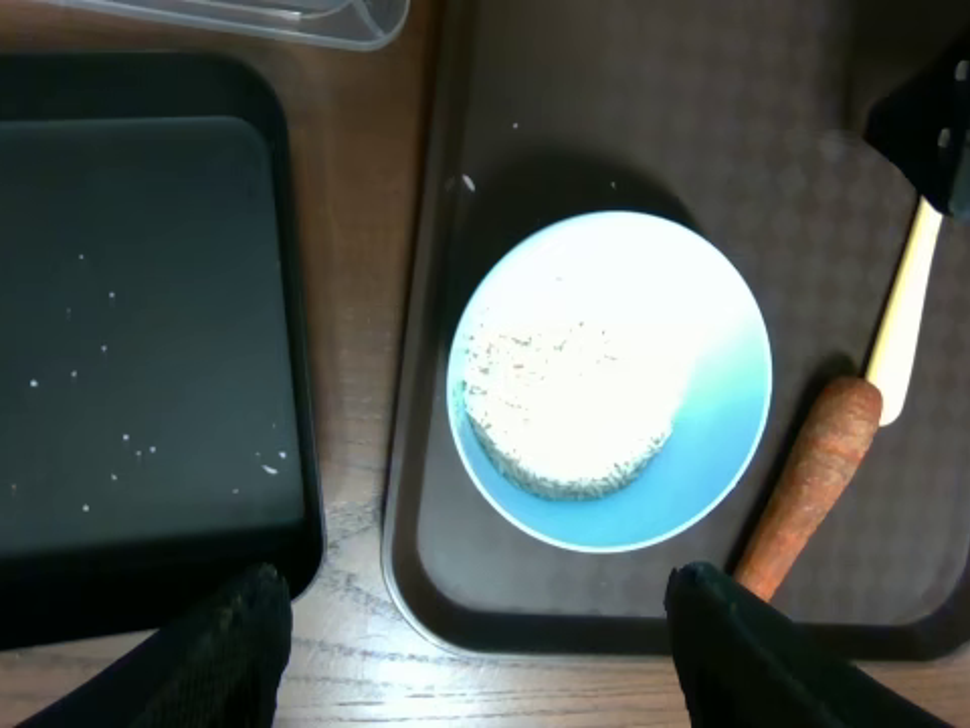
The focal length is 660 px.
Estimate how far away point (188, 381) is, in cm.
24.9
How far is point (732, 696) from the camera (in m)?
0.076
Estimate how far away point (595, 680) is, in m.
0.294
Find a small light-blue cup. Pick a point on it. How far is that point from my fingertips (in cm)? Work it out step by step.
Where the fingertips would meet: pixel (467, 597), depth ≈ 9.5 cm
Small light-blue cup: pixel (623, 522), depth ≈ 25.9 cm
Forward = object depth − fingertip depth = 25.9 − 9.5 = 16.4 cm
Right of the fingertips ≈ 6.0 cm
Down from the fingertips ≈ 2.9 cm
Total distance = √(forward² + right² + down²) = √(16.4² + 6.0² + 2.9²) = 17.7 cm
